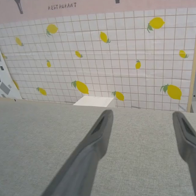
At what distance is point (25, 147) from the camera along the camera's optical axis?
30.8 cm

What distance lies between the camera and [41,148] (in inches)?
11.71

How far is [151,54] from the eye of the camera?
2.343 feet

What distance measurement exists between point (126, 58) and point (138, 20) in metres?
0.188

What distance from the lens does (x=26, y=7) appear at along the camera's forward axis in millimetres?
919

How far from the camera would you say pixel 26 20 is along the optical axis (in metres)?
0.959

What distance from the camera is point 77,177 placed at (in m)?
0.064

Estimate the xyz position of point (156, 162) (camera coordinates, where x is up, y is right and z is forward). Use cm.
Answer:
(-9.8, 8.6, 21.0)

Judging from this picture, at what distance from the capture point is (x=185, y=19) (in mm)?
583

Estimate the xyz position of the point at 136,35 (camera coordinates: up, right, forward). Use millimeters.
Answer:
(307, 183, 712)

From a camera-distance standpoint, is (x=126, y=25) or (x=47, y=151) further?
(x=126, y=25)

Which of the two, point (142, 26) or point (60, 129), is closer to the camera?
point (60, 129)

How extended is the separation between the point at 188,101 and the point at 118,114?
0.569 m

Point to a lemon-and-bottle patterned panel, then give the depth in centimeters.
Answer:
(100, 52), 84.1 centimeters

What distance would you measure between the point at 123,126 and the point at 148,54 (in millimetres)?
533

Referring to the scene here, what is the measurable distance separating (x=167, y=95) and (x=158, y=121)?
20.86 inches

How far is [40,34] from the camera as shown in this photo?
0.959 m

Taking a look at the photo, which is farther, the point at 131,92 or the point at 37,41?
the point at 37,41
